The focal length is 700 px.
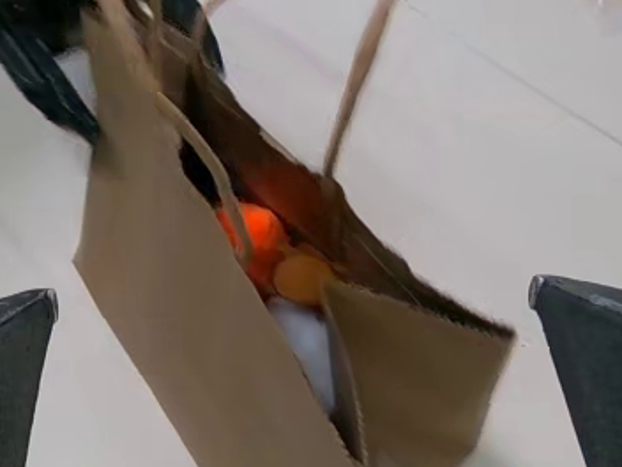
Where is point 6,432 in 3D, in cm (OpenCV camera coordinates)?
(-3.6, 2.4, 7.9)

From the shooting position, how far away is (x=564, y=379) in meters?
0.102

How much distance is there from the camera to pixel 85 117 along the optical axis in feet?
0.821

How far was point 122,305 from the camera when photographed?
295 millimetres

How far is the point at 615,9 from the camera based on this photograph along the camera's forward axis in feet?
1.599

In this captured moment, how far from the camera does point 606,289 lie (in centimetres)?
9.7

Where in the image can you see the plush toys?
(265, 260)

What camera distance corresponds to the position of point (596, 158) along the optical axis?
41.3 cm

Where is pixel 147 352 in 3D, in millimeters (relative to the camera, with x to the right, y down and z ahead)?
(-69, 50, 287)

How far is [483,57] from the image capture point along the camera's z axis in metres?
0.450

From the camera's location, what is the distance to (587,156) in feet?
1.356
